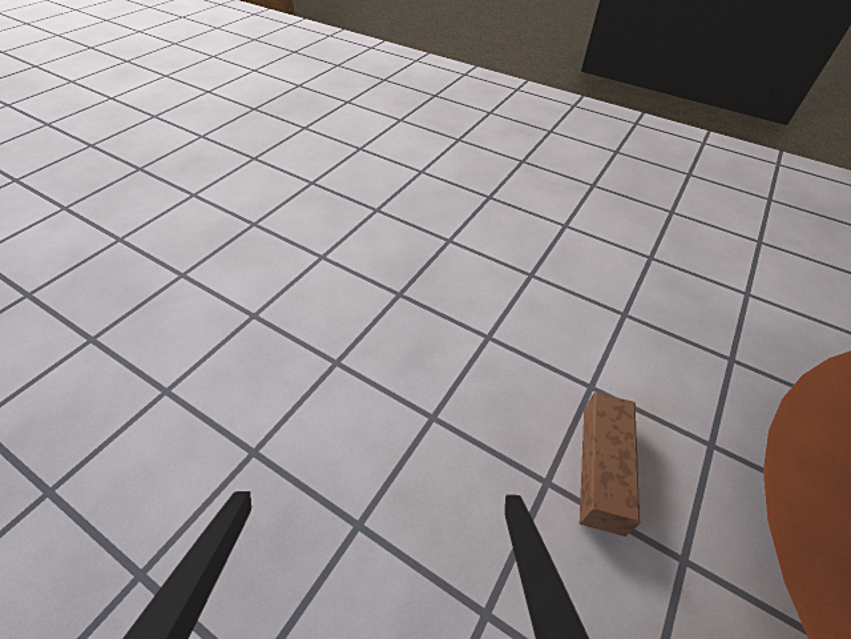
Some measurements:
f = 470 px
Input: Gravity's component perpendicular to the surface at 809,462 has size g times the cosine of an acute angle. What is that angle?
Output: 16°
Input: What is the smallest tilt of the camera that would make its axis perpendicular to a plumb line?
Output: 49°
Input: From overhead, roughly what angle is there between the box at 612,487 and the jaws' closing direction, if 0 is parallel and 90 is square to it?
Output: 76°
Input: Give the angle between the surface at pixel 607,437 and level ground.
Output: 0°
